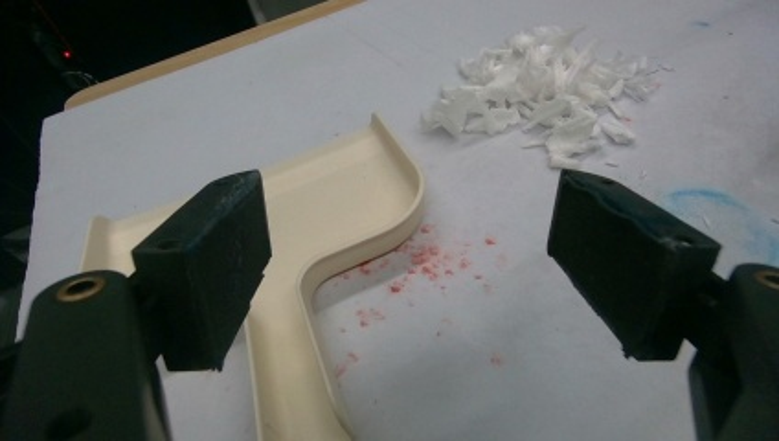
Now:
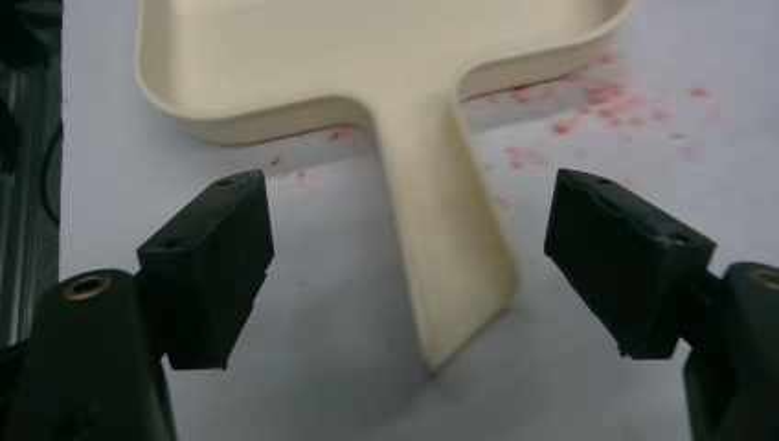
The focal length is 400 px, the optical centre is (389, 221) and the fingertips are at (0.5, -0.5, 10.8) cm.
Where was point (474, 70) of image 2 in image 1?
[315, 264]
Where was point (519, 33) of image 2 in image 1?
[363, 222]
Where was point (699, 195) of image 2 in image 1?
[497, 321]
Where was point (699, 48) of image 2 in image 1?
[487, 210]
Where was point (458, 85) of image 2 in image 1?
[301, 280]
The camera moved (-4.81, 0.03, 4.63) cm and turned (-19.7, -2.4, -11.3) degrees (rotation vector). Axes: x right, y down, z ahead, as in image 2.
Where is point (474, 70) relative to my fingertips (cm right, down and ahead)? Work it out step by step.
Match in image 1: (315, 264)
Lens distortion: small
With the camera's turn undone = (315, 264) rotated by (19.7, 2.4, 11.3) degrees = (337, 111)
Shift in x = 337 - 474 = -137 px
Pixels from centre = 337 - 389 = -52 px
Depth = (focal length × move right - pixels from centre × move ahead) / shift = (400 × (-4.81) - (-52) × 4.63) / (-137) = (-1924 - (-240.76)) / (-137) = -1683.24 / (-137) = 12.3 cm
Right of the camera = (x - centre x) × depth / focal length = (474 - 389) × 12.3 / 400 = 2.6 cm
Down from the camera = (y - centre y) × depth / focal length = (70 - 221) × 12.3 / 400 = -4.6 cm
From the fingertips = (right, down, depth) - fingertips = (2.6, -4.6, 12.3) - (0.5, -0.5, 10.8) = (2.1, -4.1, 1.5) cm
Between the fingers? no
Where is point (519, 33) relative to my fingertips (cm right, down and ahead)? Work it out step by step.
Match in image 1: (363, 222)
Lens distortion: small
With the camera's turn undone = (363, 222) rotated by (19.7, 2.4, 11.3) degrees = (393, 76)
Shift in x = 393 - 519 = -126 px
Pixels from centre = 393 - 389 = 4 px
Depth = (focal length × move right - pixels from centre × move ahead) / shift = (400 × (-4.81) - 4 × 4.63) / (-126) = (-1924 - 18.52) / (-126) = -1942.52 / (-126) = 15.4 cm
Right of the camera = (x - centre x) × depth / focal length = (519 - 389) × 15.4 / 400 = 5.0 cm
Down from the camera = (y - centre y) × depth / focal length = (33 - 221) × 15.4 / 400 = -7.2 cm
From the fingertips = (right, down, depth) - fingertips = (5.0, -7.2, 15.4) - (0.5, -0.5, 10.8) = (4.5, -6.7, 4.6) cm
Between the fingers? no
